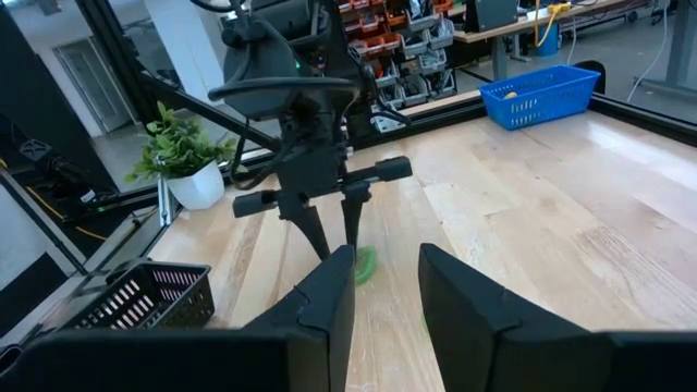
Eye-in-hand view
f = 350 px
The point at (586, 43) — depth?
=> 390.2 cm
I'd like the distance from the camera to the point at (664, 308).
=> 24.3 cm
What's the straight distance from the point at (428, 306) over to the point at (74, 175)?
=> 84.4 cm
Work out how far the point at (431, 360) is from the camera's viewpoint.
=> 25.7 cm
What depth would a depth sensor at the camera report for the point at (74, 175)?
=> 70.4 cm
